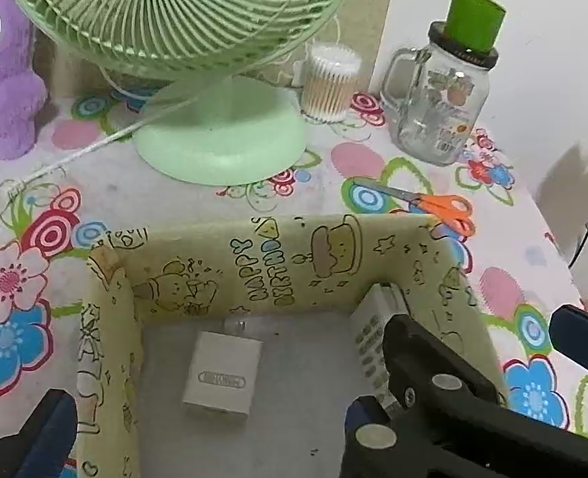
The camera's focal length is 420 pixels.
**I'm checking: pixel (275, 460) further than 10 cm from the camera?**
yes

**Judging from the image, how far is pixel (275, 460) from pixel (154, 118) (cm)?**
31.1 cm

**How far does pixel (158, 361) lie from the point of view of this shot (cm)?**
Its depth is about 24.0 cm.

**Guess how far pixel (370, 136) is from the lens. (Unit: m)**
The depth is 0.442 m.

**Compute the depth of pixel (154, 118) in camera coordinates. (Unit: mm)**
About 368 mm from the camera.

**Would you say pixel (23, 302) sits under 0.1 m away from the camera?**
no

